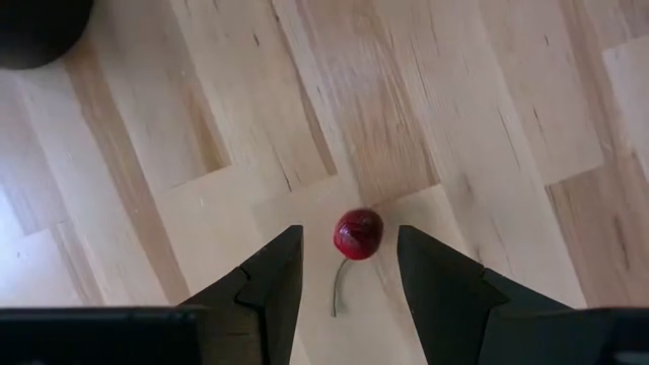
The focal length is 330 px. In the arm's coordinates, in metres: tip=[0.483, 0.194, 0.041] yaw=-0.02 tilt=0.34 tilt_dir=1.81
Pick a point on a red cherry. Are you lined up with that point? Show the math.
Red cherry: at (357, 232)
Where the gripper would land: (357, 229)
Gap right in the image ≈ 0.000 m
Gap up in the image ≈ -0.002 m
Image right, in the arm's axes = (cos(yaw), sin(yaw)) = (cos(-0.02), sin(-0.02)) = (1.000, -0.020)
Image up, in the arm's axes = (-sin(yaw), cos(yaw)) = (0.020, 1.000)
Move = gap right · image right + gap up · image up = 0.000 · (1.000, -0.020) + (-0.002) · (0.020, 1.000) = (0.000, -0.002) m
New position = tip + move = (0.483, 0.194) + (0.000, -0.002) = (0.483, 0.192) m
Distance to move = √(0.000² + (-0.002)²) = 0.002 m
Lined up (within 0.02 m)? 0.002 < 0.02, so yes
